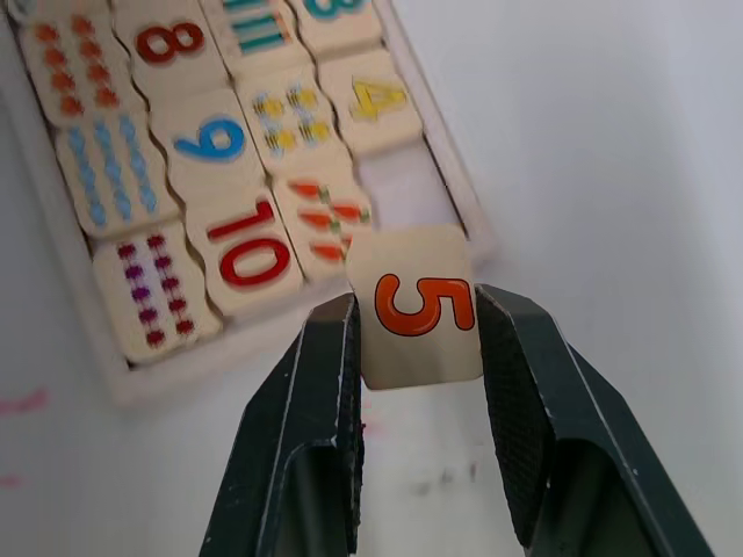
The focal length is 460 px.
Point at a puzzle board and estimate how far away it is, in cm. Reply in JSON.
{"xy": [213, 157], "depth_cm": 14.1}
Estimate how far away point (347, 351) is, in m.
0.077
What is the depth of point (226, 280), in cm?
13.6
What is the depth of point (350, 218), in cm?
14.6
